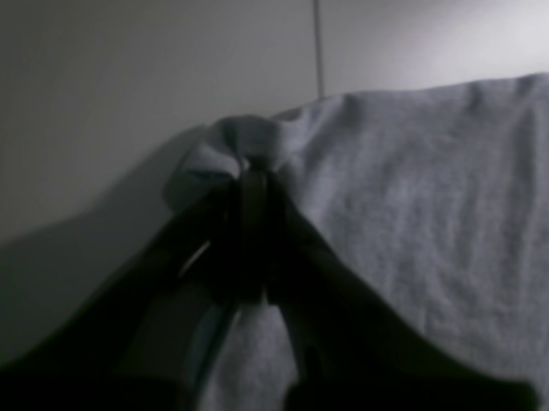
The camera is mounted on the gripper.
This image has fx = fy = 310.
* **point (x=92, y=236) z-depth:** 10.3 cm
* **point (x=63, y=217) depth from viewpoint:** 9.9 cm
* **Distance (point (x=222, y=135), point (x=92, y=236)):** 5.8 cm
